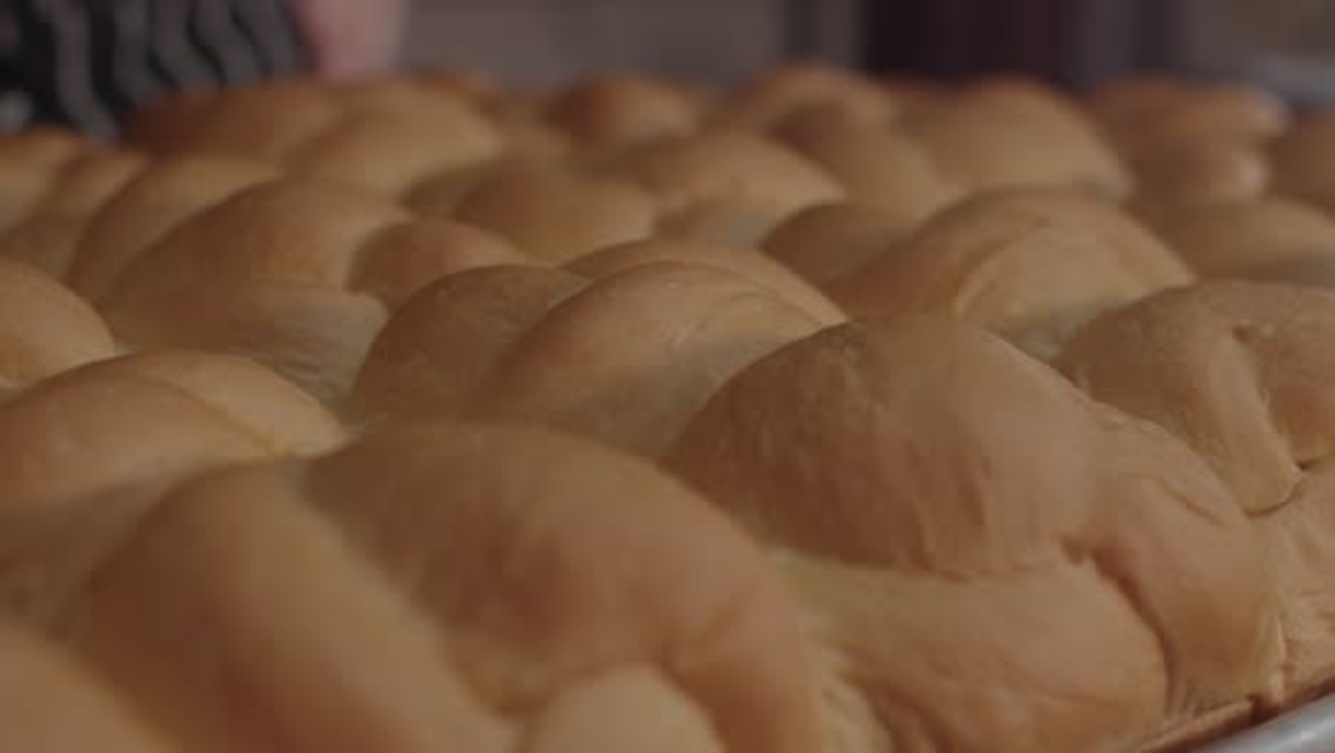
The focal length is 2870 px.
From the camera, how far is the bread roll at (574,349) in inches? 23.3 inches
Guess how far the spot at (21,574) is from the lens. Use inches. 20.5 inches
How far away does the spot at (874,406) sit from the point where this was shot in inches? 22.1 inches
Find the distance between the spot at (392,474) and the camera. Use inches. 20.5 inches
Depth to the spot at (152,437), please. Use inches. 21.3 inches
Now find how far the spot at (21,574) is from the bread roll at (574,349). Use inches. 5.1 inches
